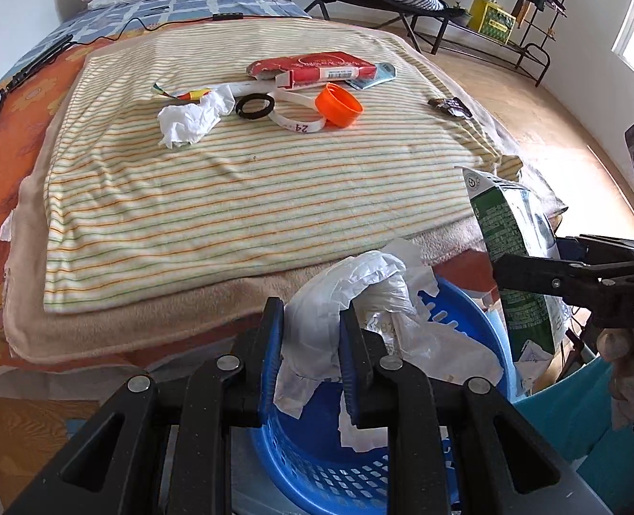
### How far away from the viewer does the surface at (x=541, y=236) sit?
Approximately 13.4 cm

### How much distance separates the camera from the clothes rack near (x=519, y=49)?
Approximately 152.1 cm

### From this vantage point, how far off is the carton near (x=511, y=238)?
Approximately 12.7 cm

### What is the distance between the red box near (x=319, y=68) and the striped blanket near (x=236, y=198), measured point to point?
Approximately 18.1 cm

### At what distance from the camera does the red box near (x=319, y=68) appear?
Approximately 27.0 cm

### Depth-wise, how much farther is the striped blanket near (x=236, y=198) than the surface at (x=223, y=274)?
Approximately 3.6 cm

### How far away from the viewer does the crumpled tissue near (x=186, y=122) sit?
Approximately 20.7 cm

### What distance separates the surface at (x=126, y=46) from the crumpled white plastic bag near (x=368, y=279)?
Approximately 53.4 cm

